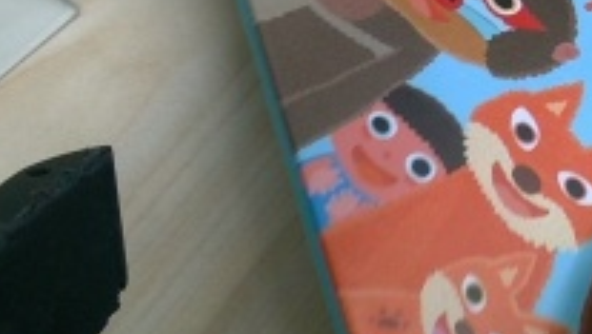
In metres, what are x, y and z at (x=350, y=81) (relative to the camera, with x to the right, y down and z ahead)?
(0.009, -0.014, 0.100)

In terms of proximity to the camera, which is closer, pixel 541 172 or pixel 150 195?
pixel 541 172

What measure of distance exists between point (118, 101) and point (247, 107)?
28mm

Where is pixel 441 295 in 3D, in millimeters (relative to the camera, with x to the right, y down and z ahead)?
(21, 18, 87)

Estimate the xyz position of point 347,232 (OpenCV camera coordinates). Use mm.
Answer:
(8, 9, 90)

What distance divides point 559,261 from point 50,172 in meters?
0.071

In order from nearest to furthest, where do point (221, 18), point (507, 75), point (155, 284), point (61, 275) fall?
point (61, 275), point (507, 75), point (155, 284), point (221, 18)

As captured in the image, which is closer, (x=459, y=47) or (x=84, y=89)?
(x=459, y=47)

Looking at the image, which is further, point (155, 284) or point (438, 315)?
point (155, 284)

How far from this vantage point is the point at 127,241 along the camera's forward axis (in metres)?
0.131

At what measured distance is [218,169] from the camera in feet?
0.457

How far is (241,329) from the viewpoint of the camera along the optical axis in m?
0.127

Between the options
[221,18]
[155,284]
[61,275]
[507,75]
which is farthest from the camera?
[221,18]

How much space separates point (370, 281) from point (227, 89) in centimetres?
7.4

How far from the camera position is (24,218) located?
2.62 inches

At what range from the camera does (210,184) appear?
0.453 feet

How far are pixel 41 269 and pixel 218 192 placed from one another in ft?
0.226

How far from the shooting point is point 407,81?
93 mm

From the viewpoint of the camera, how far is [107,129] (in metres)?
0.140

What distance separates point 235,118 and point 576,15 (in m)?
0.077

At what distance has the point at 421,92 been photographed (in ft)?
0.302

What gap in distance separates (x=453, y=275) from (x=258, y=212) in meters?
0.057

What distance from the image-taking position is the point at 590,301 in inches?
3.32
